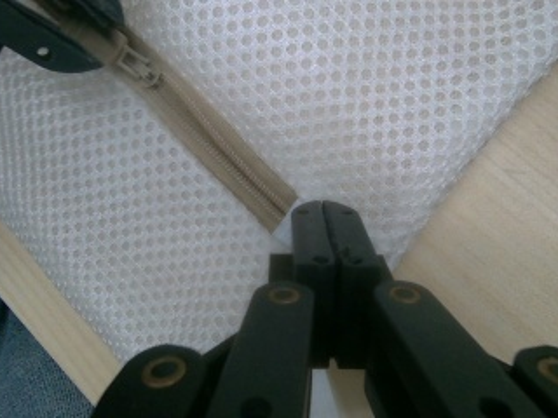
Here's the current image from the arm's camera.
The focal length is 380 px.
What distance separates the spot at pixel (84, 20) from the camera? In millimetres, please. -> ~101 millimetres
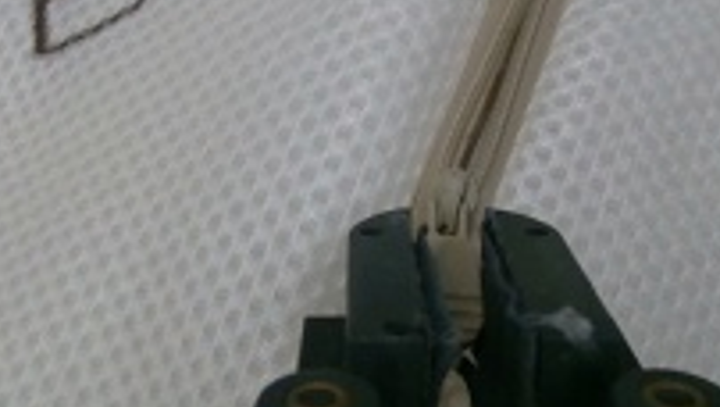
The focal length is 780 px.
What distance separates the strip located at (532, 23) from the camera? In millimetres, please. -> ~140 millimetres
